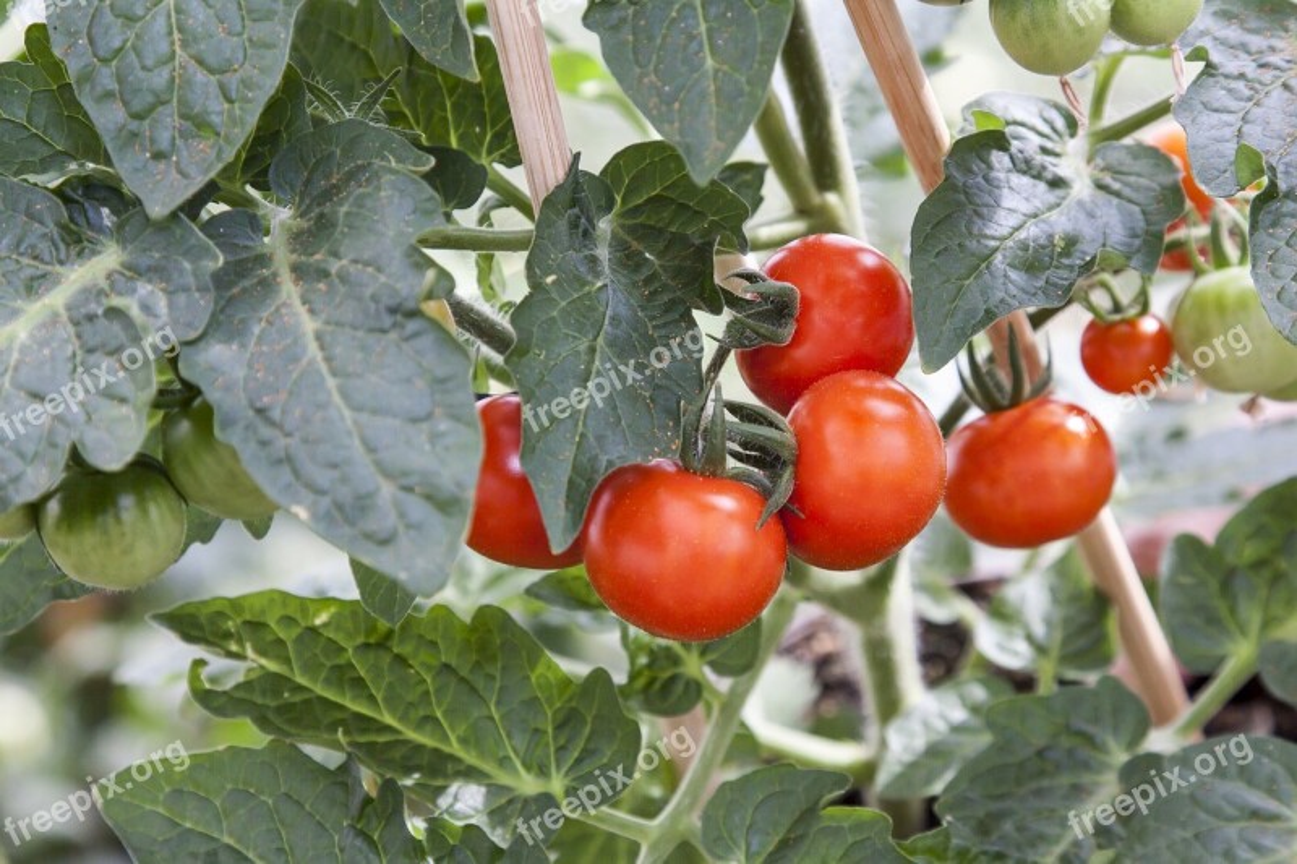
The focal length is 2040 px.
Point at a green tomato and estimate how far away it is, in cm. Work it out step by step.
Pixel: (114, 526)
Edge pixels: (41, 532), (184, 519)
Size in the image = √((184 − 41)² + (532 − 519)²) = 144 px
Physical size ≈ 2.5 cm
Distance = focal length × physical size ÷ size in the image = 2040 × 2.5 ÷ 144 = 35.4 cm
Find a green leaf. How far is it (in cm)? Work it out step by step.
Pixel: (417, 699)
Edge pixels: (158, 618), (631, 761)
Size in the image = √((631 − 158)² + (761 − 618)²) = 494 px
Physical size ≈ 10.5 cm
Distance = focal length × physical size ÷ size in the image = 2040 × 10.5 ÷ 494 = 43.4 cm
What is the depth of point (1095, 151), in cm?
42.2
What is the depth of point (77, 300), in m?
0.350
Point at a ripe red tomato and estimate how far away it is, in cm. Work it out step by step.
Pixel: (681, 551)
Edge pixels: (589, 516), (777, 587)
Size in the image = √((777 − 589)² + (587 − 516)²) = 201 px
Physical size ≈ 3.6 cm
Distance = focal length × physical size ÷ size in the image = 2040 × 3.6 ÷ 201 = 36.5 cm
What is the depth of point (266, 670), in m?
0.428
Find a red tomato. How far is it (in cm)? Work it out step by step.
Pixel: (861, 470)
Edge pixels: (843, 569), (881, 375)
Size in the image = √((881 − 843)² + (569 − 375)²) = 198 px
Physical size ≈ 3.6 cm
Distance = focal length × physical size ÷ size in the image = 2040 × 3.6 ÷ 198 = 37.1 cm
